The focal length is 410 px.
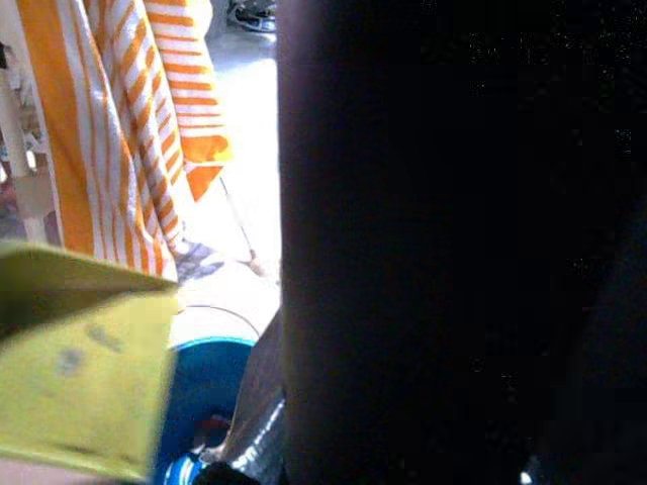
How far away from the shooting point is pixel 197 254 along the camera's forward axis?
43.83 inches

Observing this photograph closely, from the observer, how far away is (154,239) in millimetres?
862

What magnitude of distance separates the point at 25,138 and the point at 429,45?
2.934 feet

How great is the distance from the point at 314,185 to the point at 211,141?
0.831 m

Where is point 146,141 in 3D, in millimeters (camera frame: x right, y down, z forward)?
(-319, -171, 730)

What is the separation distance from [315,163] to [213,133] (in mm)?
828

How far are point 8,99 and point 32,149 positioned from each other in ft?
0.297

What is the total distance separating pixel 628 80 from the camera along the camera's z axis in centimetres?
4.4

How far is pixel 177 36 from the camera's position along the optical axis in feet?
2.283

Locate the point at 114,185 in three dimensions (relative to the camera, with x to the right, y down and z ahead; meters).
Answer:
(-0.380, -0.095, 0.739)

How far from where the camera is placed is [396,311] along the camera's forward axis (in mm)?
57

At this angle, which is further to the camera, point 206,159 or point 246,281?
point 246,281

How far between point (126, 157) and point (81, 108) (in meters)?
0.102

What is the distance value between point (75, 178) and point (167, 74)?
0.245 meters

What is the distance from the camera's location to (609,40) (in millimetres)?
43

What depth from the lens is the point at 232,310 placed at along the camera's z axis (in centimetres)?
98.6

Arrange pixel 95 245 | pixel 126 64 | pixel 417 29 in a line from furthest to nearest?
pixel 95 245, pixel 126 64, pixel 417 29

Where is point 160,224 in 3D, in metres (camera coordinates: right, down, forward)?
(-0.349, -0.027, 0.869)

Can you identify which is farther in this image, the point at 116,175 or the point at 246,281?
the point at 246,281

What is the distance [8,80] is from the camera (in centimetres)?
69.5

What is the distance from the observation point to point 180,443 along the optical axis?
0.684 meters

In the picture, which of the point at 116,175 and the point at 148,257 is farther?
the point at 148,257

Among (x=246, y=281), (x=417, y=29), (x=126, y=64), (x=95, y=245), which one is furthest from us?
(x=246, y=281)
